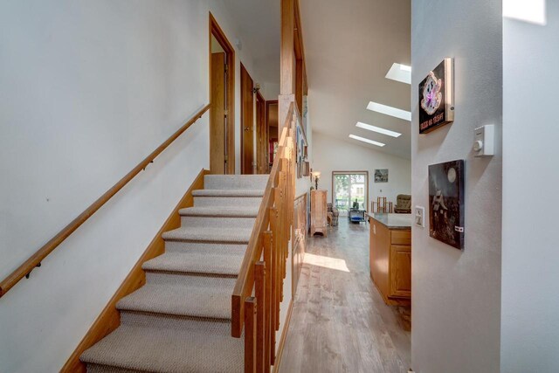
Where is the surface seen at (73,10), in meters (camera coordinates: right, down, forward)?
(-1.16, -0.99, 1.37)

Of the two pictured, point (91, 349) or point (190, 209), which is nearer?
point (91, 349)

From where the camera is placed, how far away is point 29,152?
1146 millimetres

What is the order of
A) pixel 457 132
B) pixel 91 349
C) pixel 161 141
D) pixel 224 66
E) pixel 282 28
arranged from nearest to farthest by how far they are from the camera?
pixel 457 132 < pixel 91 349 < pixel 161 141 < pixel 282 28 < pixel 224 66

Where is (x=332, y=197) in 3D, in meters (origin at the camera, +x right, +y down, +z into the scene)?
(2.35, 0.51, 10.79)

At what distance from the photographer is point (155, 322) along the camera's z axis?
160 centimetres

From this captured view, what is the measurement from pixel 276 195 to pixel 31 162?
1.21 m

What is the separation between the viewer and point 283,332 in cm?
208

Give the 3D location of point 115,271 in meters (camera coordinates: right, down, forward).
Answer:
(-1.11, 0.57, 1.65)

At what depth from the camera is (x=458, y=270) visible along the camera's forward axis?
1.10 m

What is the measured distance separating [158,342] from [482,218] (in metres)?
1.79

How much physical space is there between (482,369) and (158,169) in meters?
2.33

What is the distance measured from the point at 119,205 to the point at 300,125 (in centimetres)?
261

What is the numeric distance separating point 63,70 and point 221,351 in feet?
5.83

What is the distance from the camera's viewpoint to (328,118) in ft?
27.2

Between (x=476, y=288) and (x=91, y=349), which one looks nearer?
(x=476, y=288)

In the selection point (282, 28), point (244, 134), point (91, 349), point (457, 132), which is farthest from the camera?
point (244, 134)

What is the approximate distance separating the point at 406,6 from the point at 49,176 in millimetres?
3576

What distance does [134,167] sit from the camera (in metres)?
1.80

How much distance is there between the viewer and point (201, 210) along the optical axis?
2357mm

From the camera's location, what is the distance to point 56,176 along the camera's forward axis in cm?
126

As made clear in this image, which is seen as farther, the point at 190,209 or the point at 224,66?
the point at 224,66

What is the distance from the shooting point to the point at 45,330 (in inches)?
47.9
